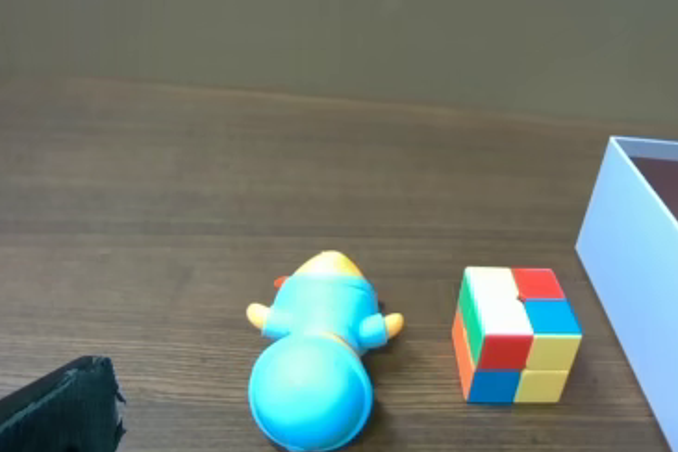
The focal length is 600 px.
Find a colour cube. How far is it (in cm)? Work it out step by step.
Location: (515, 330)
Edge pixels: (516, 269), (516, 402)
Span in pixels = 402 - 269 = 133 px
True span ≈ 6.7 cm
Depth = focal length * true span / span in pixels = 600 * 6.7 / 133 = 30.2 cm
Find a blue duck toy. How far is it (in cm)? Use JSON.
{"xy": [310, 393], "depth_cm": 24.7}
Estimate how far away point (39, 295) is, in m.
0.33
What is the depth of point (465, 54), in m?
0.61
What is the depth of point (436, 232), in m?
0.43
